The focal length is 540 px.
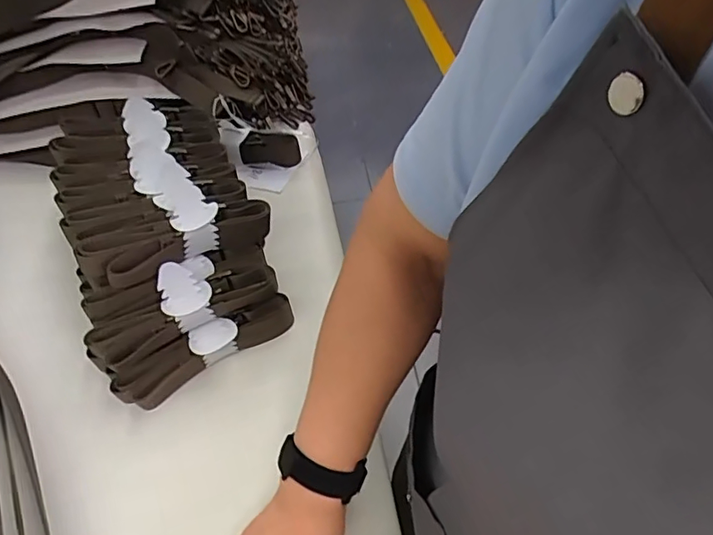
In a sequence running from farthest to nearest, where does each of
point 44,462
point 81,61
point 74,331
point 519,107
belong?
point 81,61, point 74,331, point 44,462, point 519,107

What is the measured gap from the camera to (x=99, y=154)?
0.634 m

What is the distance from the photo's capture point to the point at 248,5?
855mm

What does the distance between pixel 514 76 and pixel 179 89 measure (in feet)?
2.263

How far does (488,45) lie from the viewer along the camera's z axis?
10.45 inches

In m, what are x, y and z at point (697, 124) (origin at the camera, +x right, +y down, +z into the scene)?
(0.104, -0.044, 0.164)

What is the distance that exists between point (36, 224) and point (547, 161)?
2.377 feet

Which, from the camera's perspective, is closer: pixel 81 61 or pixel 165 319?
pixel 165 319

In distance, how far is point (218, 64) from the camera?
0.825m

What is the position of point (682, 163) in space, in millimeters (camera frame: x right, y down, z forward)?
(106, -34, 175)

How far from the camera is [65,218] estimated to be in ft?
1.858

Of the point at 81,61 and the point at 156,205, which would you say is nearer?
the point at 156,205

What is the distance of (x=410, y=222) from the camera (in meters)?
0.363

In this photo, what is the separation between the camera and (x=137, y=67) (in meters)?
0.829

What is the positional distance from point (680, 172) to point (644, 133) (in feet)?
0.073

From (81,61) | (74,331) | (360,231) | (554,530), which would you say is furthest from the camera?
(81,61)

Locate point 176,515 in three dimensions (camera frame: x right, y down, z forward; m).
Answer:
(-0.166, 0.229, 0.495)

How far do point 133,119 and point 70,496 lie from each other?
433 mm

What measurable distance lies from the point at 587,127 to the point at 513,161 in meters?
0.039

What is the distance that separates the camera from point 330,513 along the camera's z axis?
0.402m

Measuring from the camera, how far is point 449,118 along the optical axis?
30.1cm

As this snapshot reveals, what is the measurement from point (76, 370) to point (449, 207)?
1.487 ft

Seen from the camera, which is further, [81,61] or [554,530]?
[81,61]
